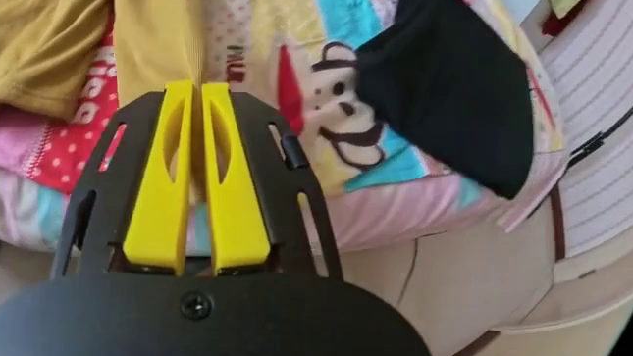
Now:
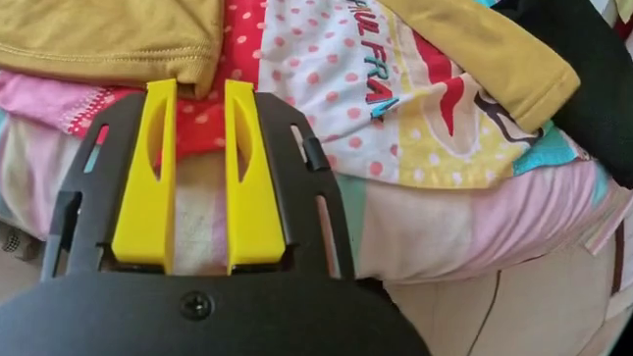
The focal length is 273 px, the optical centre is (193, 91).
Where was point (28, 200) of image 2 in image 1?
[1, 219]
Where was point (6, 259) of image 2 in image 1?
out of view
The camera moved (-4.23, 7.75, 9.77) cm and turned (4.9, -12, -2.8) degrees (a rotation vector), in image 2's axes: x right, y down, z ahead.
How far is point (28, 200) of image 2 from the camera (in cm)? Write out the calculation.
Match in image 1: (1, 219)
Lens distortion: too large to triangulate
Estimated depth ≈ 20.0 cm
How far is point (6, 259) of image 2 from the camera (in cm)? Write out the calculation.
Match in image 1: out of view, so can't triangulate
Estimated depth ≈ 77.2 cm
